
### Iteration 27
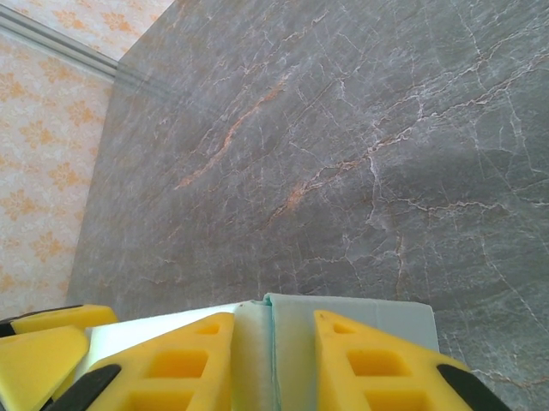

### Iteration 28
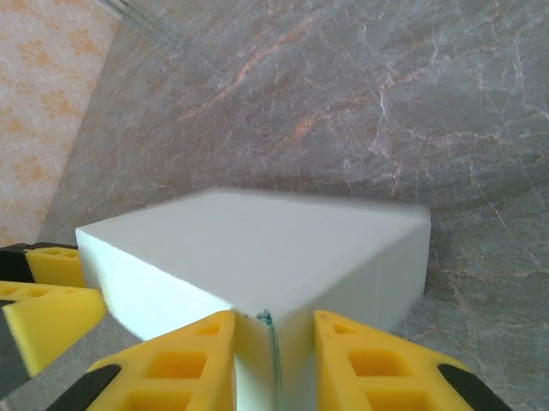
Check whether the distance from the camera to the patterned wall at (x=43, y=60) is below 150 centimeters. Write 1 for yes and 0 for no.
1
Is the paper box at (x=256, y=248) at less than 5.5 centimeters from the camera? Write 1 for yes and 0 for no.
0
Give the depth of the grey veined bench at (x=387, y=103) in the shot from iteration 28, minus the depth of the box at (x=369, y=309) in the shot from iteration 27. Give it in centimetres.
8.8 centimeters
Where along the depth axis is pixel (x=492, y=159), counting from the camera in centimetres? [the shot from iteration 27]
Roughly 14.8 centimeters
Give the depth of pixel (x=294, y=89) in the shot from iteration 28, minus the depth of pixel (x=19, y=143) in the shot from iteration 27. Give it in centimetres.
-36.4 centimeters
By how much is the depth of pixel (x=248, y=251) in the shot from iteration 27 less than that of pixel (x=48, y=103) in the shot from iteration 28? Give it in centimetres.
39.2 centimeters
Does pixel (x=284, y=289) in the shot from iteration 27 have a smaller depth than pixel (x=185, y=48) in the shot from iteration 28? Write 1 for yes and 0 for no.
1
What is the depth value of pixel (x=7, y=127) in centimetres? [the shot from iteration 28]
Roughly 60.4 centimeters
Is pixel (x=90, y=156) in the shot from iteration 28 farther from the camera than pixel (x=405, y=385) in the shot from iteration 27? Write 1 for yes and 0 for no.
1
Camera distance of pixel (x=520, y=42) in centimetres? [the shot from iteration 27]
Roughly 15.0 centimeters
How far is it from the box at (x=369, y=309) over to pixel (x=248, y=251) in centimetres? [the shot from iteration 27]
Roughly 14.8 centimeters
